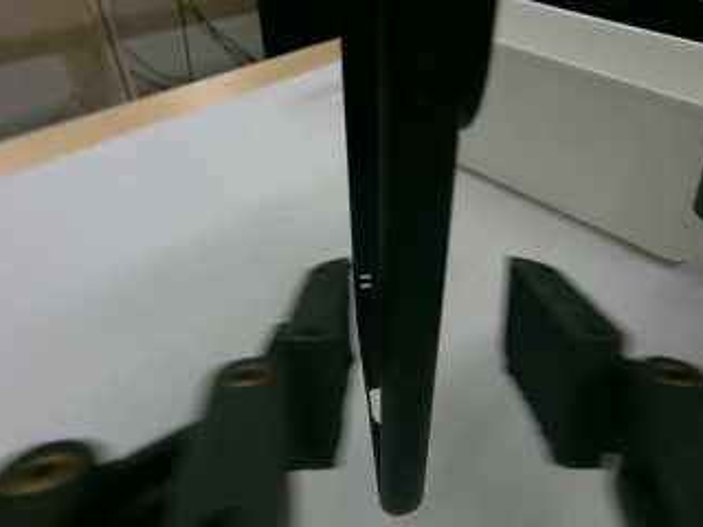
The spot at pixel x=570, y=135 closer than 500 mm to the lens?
yes
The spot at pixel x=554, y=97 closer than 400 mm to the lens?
yes
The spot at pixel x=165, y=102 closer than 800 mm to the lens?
yes
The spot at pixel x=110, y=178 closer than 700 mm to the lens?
yes
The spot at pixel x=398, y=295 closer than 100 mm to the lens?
yes
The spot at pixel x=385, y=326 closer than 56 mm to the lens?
no
